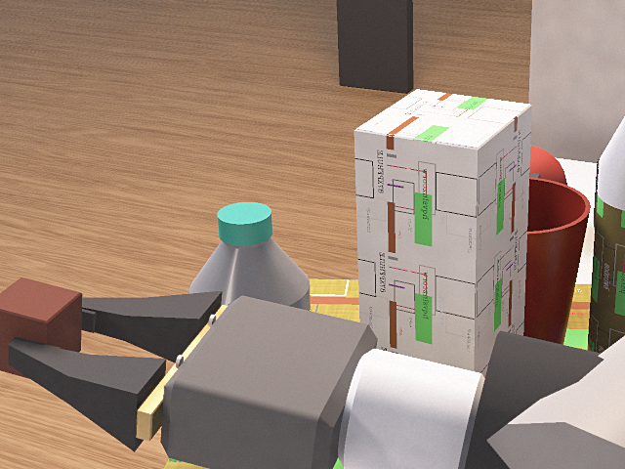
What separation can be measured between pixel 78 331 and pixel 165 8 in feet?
16.187

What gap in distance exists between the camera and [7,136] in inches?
149.36

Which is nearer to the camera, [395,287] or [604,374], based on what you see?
[604,374]

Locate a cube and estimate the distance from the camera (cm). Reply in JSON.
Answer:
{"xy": [39, 318], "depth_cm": 44.7}

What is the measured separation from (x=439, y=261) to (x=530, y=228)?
16.8 cm

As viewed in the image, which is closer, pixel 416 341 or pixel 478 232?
pixel 478 232

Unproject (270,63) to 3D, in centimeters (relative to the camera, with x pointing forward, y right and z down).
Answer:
(441.6, -15.5, -64.1)

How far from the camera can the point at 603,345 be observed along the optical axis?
0.746m

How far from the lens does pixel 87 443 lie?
7.241 ft

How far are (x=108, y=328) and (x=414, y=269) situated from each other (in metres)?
0.218

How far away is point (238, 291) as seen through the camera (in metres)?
0.642

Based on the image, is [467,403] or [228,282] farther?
[228,282]

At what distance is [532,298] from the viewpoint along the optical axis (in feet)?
2.365

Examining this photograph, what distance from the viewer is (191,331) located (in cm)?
46.5

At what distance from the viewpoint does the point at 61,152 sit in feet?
11.919

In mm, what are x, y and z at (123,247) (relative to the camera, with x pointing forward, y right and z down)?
(2986, -478, 33)

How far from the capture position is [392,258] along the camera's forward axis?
64.9cm

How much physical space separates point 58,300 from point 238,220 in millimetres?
194
